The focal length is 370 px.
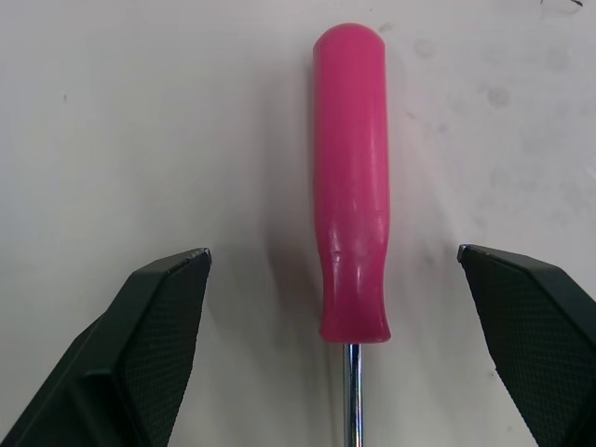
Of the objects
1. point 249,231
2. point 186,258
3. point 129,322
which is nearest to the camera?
point 129,322

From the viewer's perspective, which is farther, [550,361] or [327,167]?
[327,167]

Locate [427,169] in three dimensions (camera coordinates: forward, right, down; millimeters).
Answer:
(109, 38, -18)

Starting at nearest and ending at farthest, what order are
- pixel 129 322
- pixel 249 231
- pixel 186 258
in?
pixel 129 322, pixel 186 258, pixel 249 231

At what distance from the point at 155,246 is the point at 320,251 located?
0.048 meters

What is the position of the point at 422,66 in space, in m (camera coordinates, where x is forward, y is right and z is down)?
(0.113, 0.038, -0.051)

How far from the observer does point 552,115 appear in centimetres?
11.5

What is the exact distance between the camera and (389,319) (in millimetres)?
103

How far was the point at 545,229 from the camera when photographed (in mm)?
110

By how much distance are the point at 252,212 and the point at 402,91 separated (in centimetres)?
5.9

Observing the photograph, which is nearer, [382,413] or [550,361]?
[550,361]

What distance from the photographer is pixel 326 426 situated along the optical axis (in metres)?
0.099

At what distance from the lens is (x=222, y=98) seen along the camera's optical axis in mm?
110

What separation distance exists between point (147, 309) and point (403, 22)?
0.111 m

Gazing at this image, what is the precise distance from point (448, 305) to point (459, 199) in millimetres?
32

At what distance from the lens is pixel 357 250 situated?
0.295ft

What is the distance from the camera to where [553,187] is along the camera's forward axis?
0.368ft

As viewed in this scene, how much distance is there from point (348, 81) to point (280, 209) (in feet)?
0.129

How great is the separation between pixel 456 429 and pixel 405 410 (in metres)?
0.015

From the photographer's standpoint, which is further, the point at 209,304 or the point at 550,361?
the point at 209,304

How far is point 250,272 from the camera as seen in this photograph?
0.104m

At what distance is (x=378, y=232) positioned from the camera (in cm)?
9.1

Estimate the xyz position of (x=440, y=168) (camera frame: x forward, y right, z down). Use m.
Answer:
(0.110, 0.042, -0.018)
